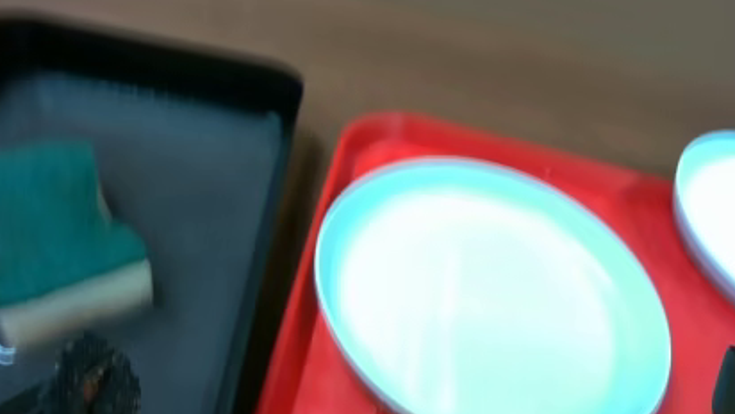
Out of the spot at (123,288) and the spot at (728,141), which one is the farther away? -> the spot at (728,141)
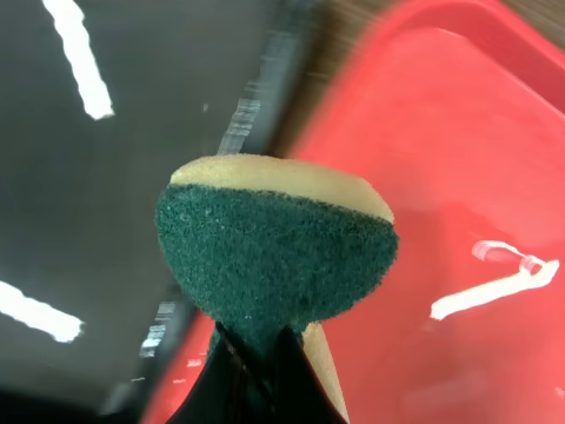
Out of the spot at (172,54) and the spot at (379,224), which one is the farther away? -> the spot at (172,54)
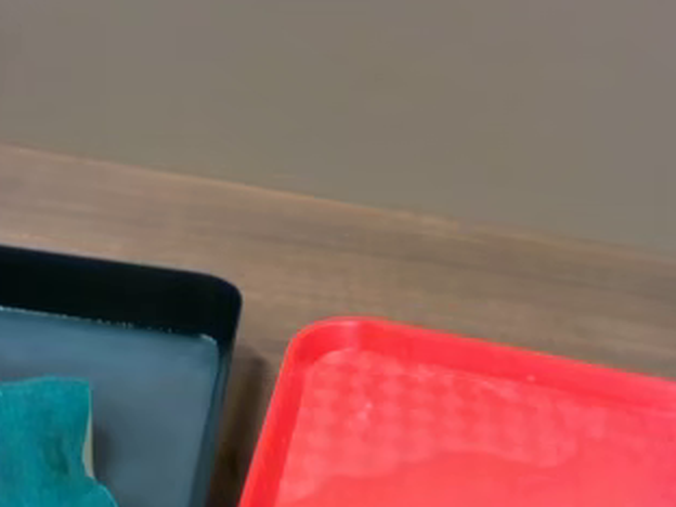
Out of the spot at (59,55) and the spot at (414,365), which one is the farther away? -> the spot at (59,55)
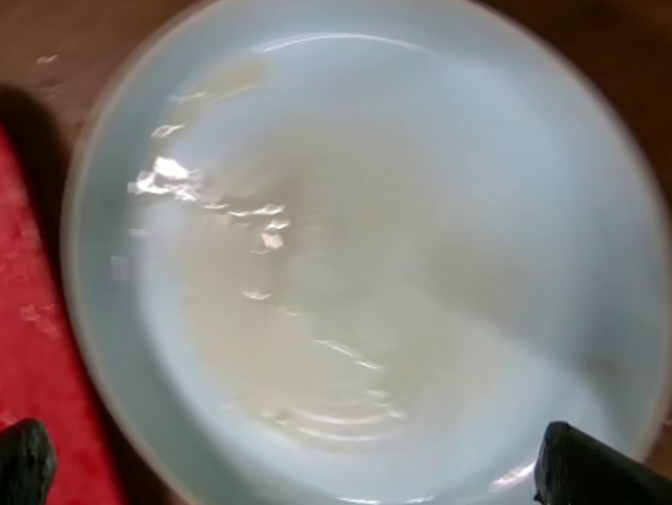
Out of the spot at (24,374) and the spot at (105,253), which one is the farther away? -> the spot at (24,374)
